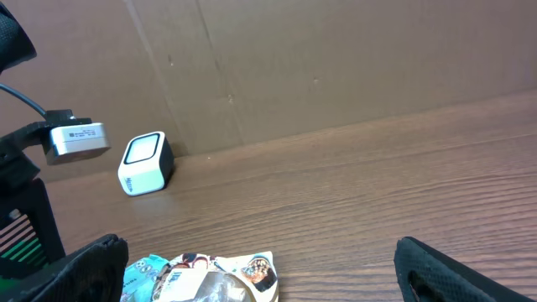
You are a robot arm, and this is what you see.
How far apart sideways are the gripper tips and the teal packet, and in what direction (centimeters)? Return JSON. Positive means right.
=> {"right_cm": -15.1}
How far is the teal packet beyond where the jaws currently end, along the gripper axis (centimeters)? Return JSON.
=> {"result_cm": 16.5}
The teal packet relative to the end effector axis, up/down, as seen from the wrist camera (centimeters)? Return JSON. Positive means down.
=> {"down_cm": 20.0}
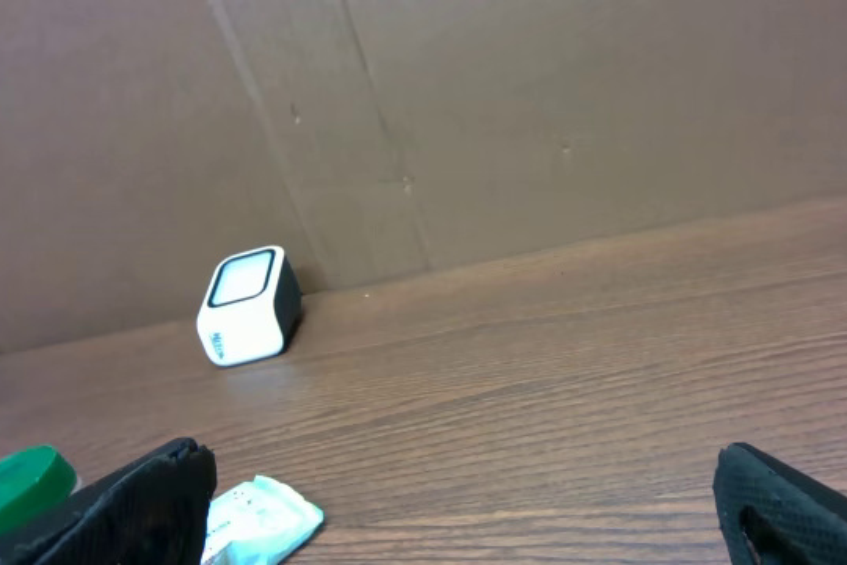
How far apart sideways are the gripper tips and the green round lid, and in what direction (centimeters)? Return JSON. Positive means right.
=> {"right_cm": -27.6}
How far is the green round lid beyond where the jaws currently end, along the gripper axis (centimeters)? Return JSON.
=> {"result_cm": 15.7}
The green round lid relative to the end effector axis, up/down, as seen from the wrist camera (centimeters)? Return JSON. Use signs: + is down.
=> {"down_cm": 17.2}
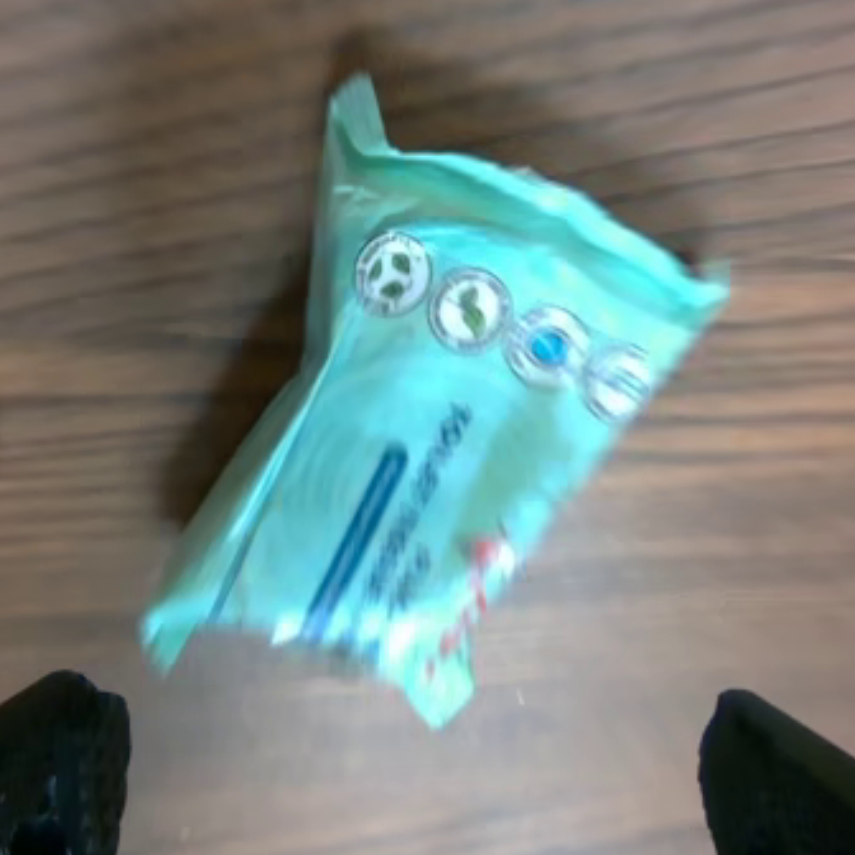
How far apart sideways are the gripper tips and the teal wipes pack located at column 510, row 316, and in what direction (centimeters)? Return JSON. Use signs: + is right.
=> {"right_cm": 1.9}
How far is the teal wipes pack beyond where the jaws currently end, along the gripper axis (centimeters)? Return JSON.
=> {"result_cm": 6.8}
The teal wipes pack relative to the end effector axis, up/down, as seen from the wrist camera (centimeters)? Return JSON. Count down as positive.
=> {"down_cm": -2.7}
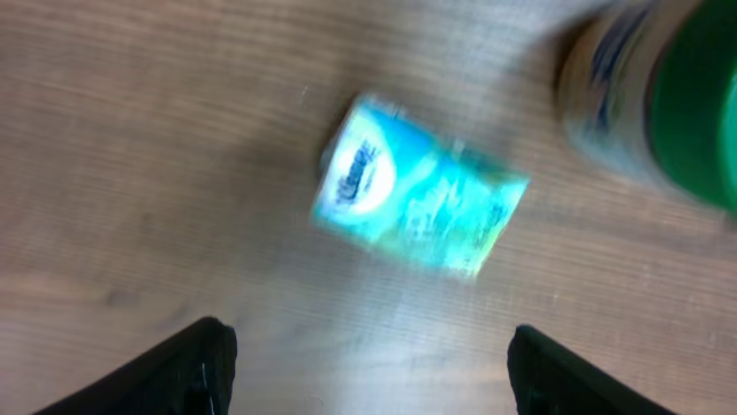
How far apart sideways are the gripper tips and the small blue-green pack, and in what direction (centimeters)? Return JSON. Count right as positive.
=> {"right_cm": 1.9}
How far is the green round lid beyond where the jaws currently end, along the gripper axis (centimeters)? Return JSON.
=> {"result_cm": 1.6}
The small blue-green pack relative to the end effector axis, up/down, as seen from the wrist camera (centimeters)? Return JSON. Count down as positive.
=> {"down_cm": -1.3}
